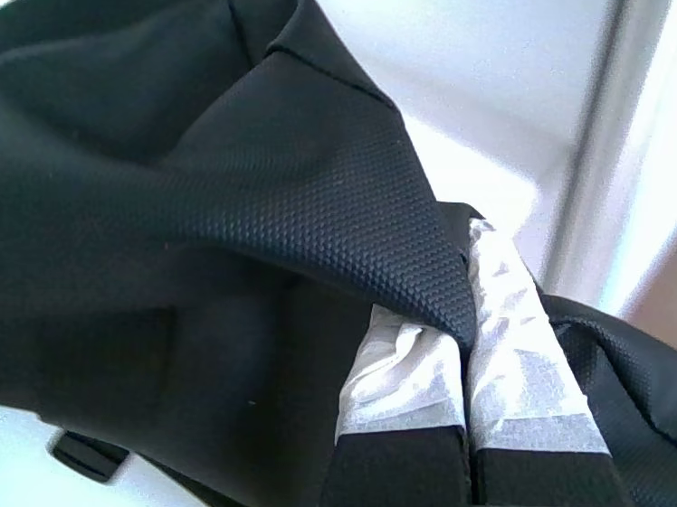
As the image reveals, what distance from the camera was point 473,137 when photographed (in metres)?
0.766

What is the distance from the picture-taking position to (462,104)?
817 mm

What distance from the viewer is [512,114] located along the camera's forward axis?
0.754 m

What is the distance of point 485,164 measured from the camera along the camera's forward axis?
0.722m

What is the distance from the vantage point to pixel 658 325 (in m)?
1.116

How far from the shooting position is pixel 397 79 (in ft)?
2.887

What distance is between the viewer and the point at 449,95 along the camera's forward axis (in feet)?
2.721
